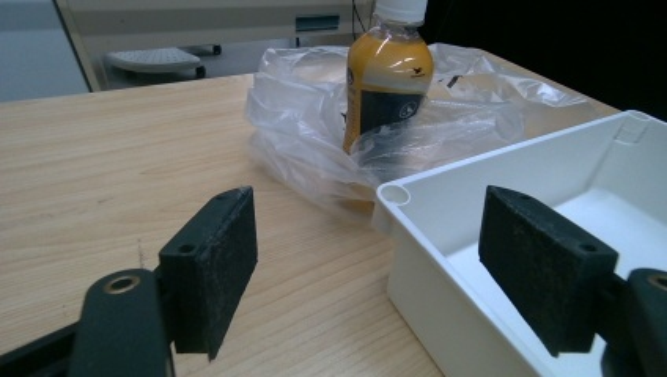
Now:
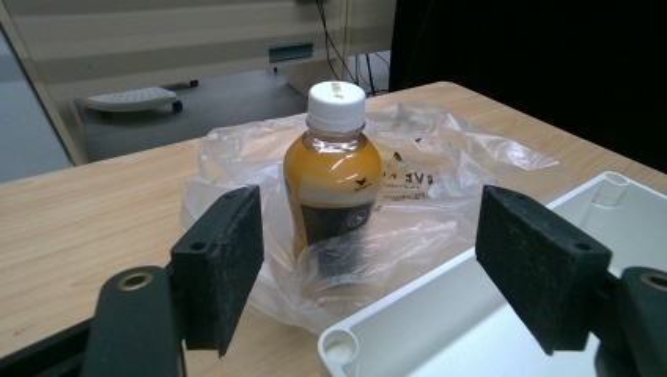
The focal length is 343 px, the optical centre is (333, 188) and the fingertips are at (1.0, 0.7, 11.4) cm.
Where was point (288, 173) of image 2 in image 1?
[353, 63]
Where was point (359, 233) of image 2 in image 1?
[408, 122]
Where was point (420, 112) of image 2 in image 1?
[457, 53]
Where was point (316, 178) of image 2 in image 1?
[380, 62]
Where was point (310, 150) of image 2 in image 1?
[376, 38]
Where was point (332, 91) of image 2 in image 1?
out of view
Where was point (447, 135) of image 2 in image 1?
[480, 78]
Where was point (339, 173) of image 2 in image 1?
[400, 57]
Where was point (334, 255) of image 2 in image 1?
[387, 136]
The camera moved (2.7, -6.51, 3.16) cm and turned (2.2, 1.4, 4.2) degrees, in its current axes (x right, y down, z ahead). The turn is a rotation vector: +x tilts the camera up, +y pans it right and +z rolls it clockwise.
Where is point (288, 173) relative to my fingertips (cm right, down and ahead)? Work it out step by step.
Same point in image 1: (353, 63)
Lens distortion: small
Without the rotation = (353, 63) rotated by (-2.2, -1.4, -4.2) degrees = (336, 77)
Disparity in y = 77 - 173 = -96 px
Pixels from centre = 77 - 188 = -111 px
Depth = (focal length * move down - pixels from centre * move ahead) / disparity = (343 * (-6.51) - (-111) * 3.16) / (-96) = (-2232.93 - (-350.76)) / (-96) = -1882.17 / (-96) = 19.6 cm
Right of the camera = (x - centre x) * depth / focal length = (288 - 333) * 19.6 / 343 = -2.6 cm
Down from the camera = (y - centre y) * depth / focal length = (173 - 188) * 19.6 / 343 = -0.9 cm
From the fingertips = (right, down, depth) - fingertips = (-2.6, -0.9, 19.6) - (1.0, 0.7, 11.4) = (-3.6, -1.6, 8.2) cm
Would closing now pinch that exact spot? no
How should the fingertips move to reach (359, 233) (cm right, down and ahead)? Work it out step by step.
Same point in image 1: (408, 122)
Lens distortion: small
Without the rotation = (408, 122) rotated by (-2.2, -1.4, -4.2) degrees = (394, 131)
Disparity in y = 131 - 233 = -102 px
Pixels from centre = 131 - 188 = -57 px
Depth = (focal length * move down - pixels from centre * move ahead) / disparity = (343 * (-6.51) - (-57) * 3.16) / (-102) = (-2232.93 - (-180.12)) / (-102) = -2052.81 / (-102) = 20.1 cm
Right of the camera = (x - centre x) * depth / focal length = (359 - 333) * 20.1 / 343 = 1.5 cm
Down from the camera = (y - centre y) * depth / focal length = (233 - 188) * 20.1 / 343 = 2.6 cm
From the fingertips = (right, down, depth) - fingertips = (1.5, 2.6, 20.1) - (1.0, 0.7, 11.4) = (0.5, 1.9, 8.7) cm
Would closing now pinch that exact spot? no
